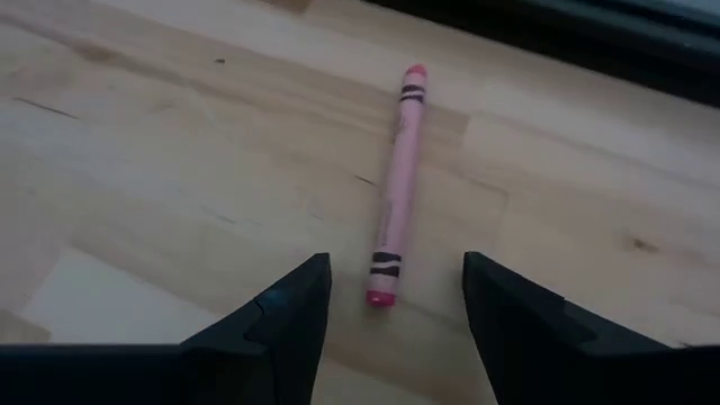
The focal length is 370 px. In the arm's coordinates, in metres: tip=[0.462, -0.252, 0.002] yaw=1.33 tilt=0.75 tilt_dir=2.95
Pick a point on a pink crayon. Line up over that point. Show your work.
Pink crayon: pixel (395, 186)
Where the gripper would land: (398, 266)
Offset right in the image ≈ -0.001 m
Offset up in the image ≈ 0.025 m
Image right, in the arm's axes = (cos(yaw), sin(yaw)) = (cos(1.33), sin(1.33)) = (0.238, 0.971)
Image up, in the arm's axes = (-sin(yaw), cos(yaw)) = (-0.971, 0.238)
Move = offset right * image right + offset up * image up = -0.001 * (0.238, 0.971) + 0.025 * (-0.971, 0.238) = (-0.025, 0.005) m
New position = tip + move = (0.462, -0.252) + (-0.025, 0.005) = (0.437, -0.247) m
Length of the move = sqrt((-0.025)^2 + 0.005^2) = 0.025 m
Lined up to begin with (within 0.02 m)? 0.025 >= 0.02, so no
